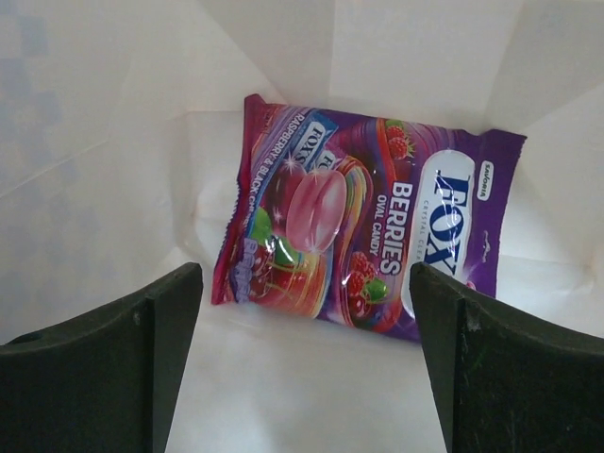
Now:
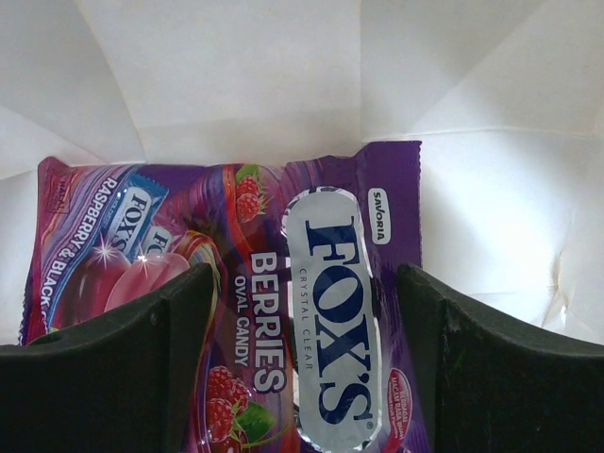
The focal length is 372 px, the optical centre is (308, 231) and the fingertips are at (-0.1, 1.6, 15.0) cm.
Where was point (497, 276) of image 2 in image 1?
[552, 248]
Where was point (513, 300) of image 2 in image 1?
[560, 269]
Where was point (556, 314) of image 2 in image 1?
[585, 283]
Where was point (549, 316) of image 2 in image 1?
[580, 284]
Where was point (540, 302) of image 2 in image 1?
[575, 273]
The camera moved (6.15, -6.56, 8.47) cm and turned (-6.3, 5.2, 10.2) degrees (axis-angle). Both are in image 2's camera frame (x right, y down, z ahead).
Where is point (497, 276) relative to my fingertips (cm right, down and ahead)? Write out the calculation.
Match in image 1: (552, 248)
Lens distortion: small
Without the rotation = (552, 248) rotated by (6.3, -5.2, -10.2) degrees = (504, 169)
Parallax in y = 169 - 276 = -107 px
Pixels from centre = 169 - 231 = -62 px
Depth = (focal length · move down - pixels from centre · move ahead) / parallax = (372 · (-6.56) - (-62) · 8.47) / (-107) = (-2440.32 - (-525.14)) / (-107) = -1915.18 / (-107) = 17.9 cm
Right of the camera = (x - centre x) · depth / focal length = (497 - 308) · 17.9 / 372 = 9.1 cm
Down from the camera = (y - centre y) · depth / focal length = (276 - 231) · 17.9 / 372 = 2.2 cm
Offset = (right, down, depth) - fingertips = (9.1, 2.2, 17.9) - (-0.1, 1.6, 15.0) = (9.2, 0.6, 2.9) cm
Between the fingers? no
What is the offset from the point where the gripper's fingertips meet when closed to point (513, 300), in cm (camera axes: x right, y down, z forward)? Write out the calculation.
Match in image 1: (560, 269)
Lens distortion: small
Without the rotation = (560, 269) rotated by (6.3, -5.2, -10.2) degrees = (513, 187)
Parallax in y = 187 - 300 = -113 px
Pixels from centre = 187 - 231 = -44 px
Depth = (focal length · move down - pixels from centre · move ahead) / parallax = (372 · (-6.56) - (-44) · 8.47) / (-113) = (-2440.32 - (-372.68)) / (-113) = -2067.64 / (-113) = 18.3 cm
Right of the camera = (x - centre x) · depth / focal length = (513 - 308) · 18.3 / 372 = 10.1 cm
Down from the camera = (y - centre y) · depth / focal length = (300 - 231) · 18.3 / 372 = 3.4 cm
Offset = (right, down, depth) - fingertips = (10.1, 3.4, 18.3) - (-0.1, 1.6, 15.0) = (10.2, 1.8, 3.3) cm
Between the fingers? no
